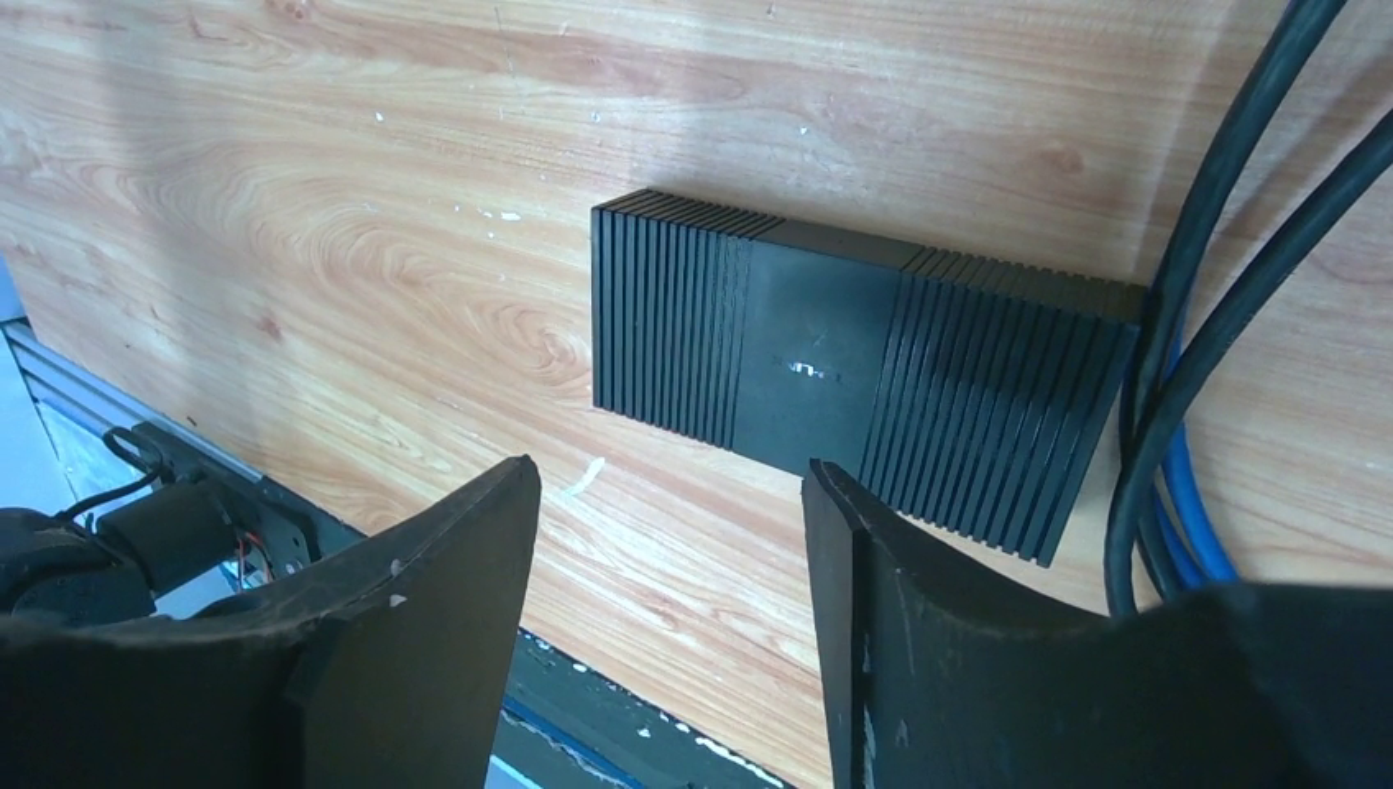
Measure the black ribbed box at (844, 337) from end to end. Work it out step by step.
Real span ≈ 13.8 cm
Opposite edges: (591, 247), (1101, 430)
Span in the image = √((1101 − 591)² + (430 − 247)²) = 542 px
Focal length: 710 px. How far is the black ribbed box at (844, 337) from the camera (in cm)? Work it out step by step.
Depth = focal length × real span / span in the image = 710 × 13.8 / 542 = 18.1 cm
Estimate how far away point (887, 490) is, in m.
0.187
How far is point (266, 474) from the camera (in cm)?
44.4
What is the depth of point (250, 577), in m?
0.509
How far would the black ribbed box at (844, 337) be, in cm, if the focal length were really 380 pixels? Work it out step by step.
Depth = focal length × real span / span in the image = 380 × 13.8 / 542 = 9.7 cm
